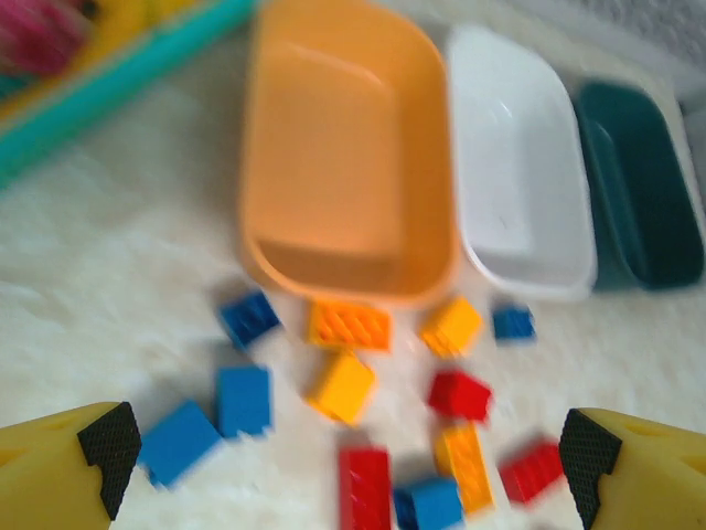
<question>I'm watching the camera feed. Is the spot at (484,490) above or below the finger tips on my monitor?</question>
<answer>In the picture, the spot at (484,490) is below the finger tips.</answer>
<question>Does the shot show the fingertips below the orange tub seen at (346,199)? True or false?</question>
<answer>True.</answer>
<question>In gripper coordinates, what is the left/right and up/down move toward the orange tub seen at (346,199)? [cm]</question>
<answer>Aligning the claw with the orange tub seen at (346,199) in the gripper frame takes 0.2 cm to the left and 3.7 cm down.</answer>
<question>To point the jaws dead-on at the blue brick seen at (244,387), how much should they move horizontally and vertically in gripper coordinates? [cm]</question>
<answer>To line the gripper up with the blue brick seen at (244,387) in its own frame, it should move 6.5 cm to the left and 11.4 cm down.</answer>
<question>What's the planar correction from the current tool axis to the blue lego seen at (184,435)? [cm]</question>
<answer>The sideways and vertical offset from the gripper's axis to the blue lego seen at (184,435) is 9.4 cm to the left and 12.3 cm down.</answer>
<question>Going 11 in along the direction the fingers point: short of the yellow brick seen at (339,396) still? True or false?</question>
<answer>false</answer>
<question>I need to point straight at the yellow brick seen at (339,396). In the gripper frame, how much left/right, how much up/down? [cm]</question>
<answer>In the gripper frame, pointing the fingers straight at the yellow brick seen at (339,396) calls for a shift of 0.6 cm to the left and 13.5 cm down.</answer>
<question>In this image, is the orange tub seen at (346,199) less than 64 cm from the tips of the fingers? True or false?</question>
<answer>true</answer>
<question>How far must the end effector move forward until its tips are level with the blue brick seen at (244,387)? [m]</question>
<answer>Looks like 0.142 m.</answer>
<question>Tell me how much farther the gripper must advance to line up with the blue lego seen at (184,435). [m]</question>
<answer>The blue lego seen at (184,435) is 0.111 m ahead.</answer>
